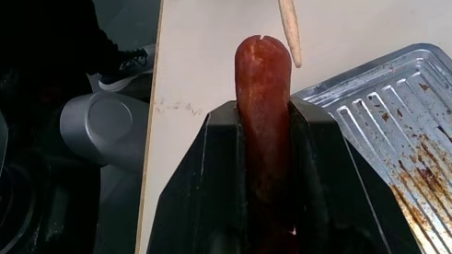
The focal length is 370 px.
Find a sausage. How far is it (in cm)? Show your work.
Pixel: (262, 59)
Edges: (262, 37), (265, 244)
Span in the image = √((265 − 262)² + (244 − 37)²) = 207 px
Real span ≈ 4.7 cm
Depth = focal length × real span / span in the image = 370 × 4.7 / 207 = 8.4 cm
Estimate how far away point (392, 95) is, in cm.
25.5
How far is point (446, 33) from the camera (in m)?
0.277
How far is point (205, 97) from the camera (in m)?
0.287
